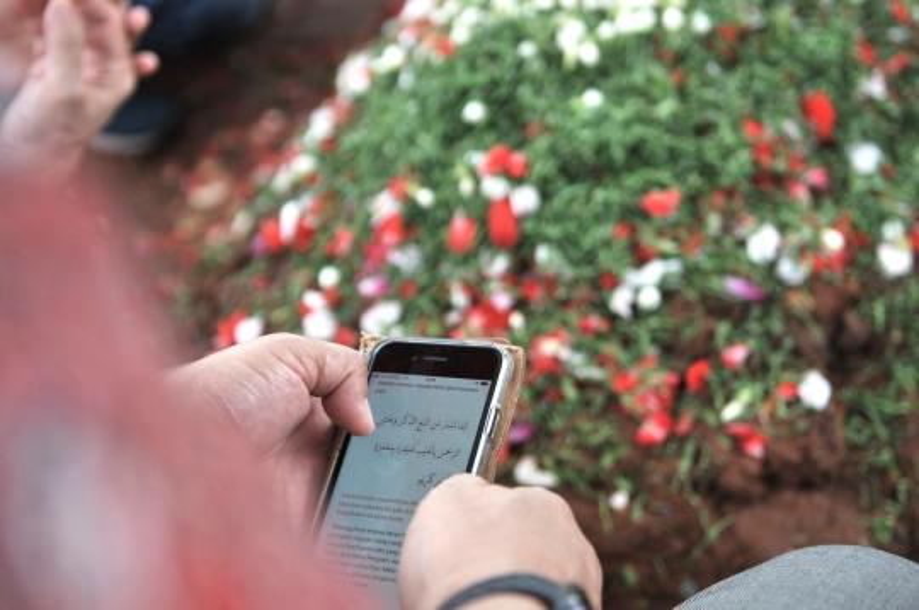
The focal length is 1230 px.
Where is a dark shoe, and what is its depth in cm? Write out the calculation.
Pixel: (138, 125)
Endpoints: (94, 150), (177, 103)
Span in the image = sqrt((177 - 94)**2 + (150 - 103)**2) = 95 px
True span ~ 13.0 cm
Distance = focal length * true span / span in the image = 1230 * 13.0 / 95 = 168.3 cm
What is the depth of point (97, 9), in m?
1.02
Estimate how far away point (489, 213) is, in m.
1.08
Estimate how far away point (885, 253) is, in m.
1.03
